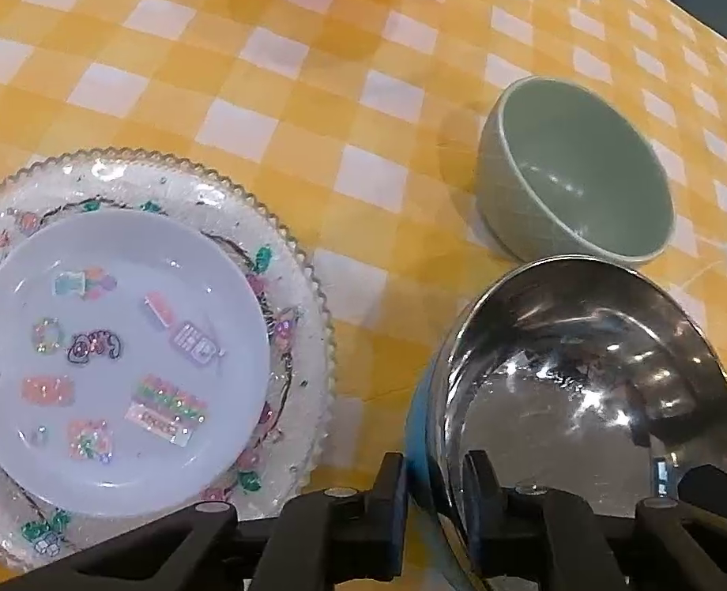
- Estimate the true distance between the point at 553,383 and the point at 692,23. A rough figure will do.
- 490 mm
- Find a small white plate and give the pixel.
- 116,344
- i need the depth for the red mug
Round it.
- Not in view
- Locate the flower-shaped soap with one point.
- Not found
- Which sits closer to the camera, the point at 438,325 or the pale green bowl, in this frame?
- The point at 438,325
- Answer this for the image: the point at 513,188 closer to the camera than the point at 197,33?
- Yes
